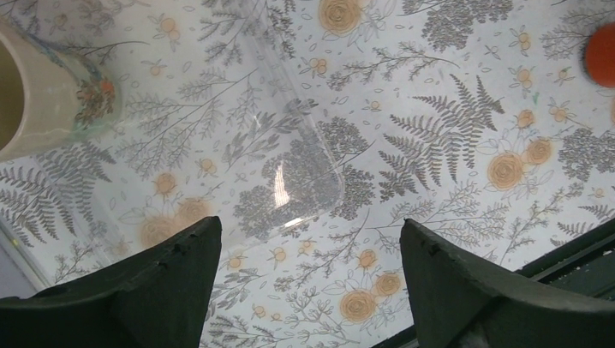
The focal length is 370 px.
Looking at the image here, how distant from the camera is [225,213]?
1.226 feet

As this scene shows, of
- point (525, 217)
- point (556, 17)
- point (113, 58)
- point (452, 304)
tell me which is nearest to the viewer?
point (452, 304)

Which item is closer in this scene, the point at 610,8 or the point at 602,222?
the point at 610,8

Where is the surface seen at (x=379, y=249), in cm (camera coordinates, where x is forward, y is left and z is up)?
(39.3, -7.7, -8.1)

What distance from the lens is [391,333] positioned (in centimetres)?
41.3

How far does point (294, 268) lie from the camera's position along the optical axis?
0.390m

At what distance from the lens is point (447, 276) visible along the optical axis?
0.095 meters

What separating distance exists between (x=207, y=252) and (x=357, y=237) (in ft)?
0.902

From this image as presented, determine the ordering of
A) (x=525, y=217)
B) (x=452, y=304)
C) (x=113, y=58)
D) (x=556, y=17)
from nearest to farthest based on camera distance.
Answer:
1. (x=452, y=304)
2. (x=113, y=58)
3. (x=556, y=17)
4. (x=525, y=217)

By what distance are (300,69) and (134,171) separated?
0.189 m

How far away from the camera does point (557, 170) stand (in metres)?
0.392

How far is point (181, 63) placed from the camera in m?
0.345

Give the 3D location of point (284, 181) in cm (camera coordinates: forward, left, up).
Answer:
(37.2, 2.3, -0.8)

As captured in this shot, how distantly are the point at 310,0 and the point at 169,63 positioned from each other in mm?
144

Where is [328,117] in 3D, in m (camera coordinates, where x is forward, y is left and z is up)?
(0.364, -0.021, 0.055)

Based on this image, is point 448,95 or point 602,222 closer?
point 448,95

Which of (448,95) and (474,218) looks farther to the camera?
(474,218)

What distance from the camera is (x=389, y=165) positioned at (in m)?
0.377

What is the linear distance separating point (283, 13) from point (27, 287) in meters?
0.370

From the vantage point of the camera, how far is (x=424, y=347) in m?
0.114

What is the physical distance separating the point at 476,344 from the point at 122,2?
376 millimetres

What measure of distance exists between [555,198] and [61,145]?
47.6cm

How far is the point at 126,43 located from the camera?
0.338 m
